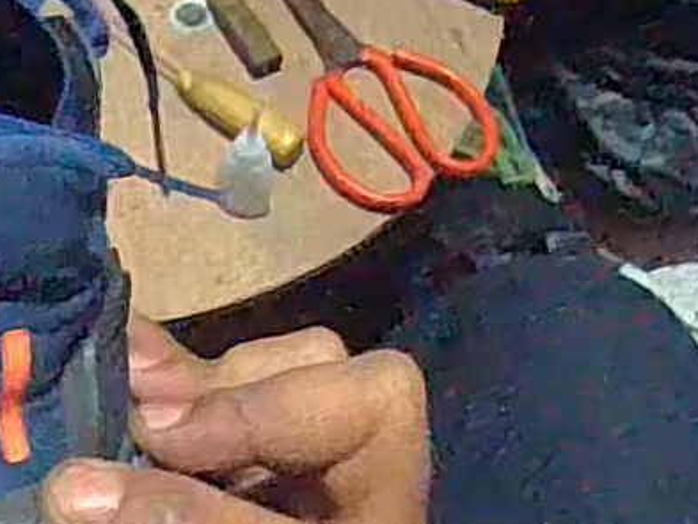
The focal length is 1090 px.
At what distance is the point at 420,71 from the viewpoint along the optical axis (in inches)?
26.27

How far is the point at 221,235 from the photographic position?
0.612 metres

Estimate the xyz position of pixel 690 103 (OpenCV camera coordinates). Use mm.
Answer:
(271, -132, 968)

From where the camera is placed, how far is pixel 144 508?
0.183 meters

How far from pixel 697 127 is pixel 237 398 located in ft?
2.707

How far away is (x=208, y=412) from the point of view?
221 millimetres

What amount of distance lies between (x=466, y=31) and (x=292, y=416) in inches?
20.28

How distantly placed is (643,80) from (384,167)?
1.338 feet

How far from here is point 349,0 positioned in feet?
2.269

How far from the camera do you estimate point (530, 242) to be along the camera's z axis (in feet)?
2.786

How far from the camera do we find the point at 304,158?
0.635 m

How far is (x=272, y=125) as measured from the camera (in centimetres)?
62.4

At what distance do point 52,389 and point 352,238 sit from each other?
0.432 metres

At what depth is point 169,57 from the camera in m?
0.648

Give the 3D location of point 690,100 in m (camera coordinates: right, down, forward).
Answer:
(0.271, -0.135, 0.967)

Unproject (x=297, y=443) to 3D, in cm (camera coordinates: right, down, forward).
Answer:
(-1.1, 3.5, 21.7)
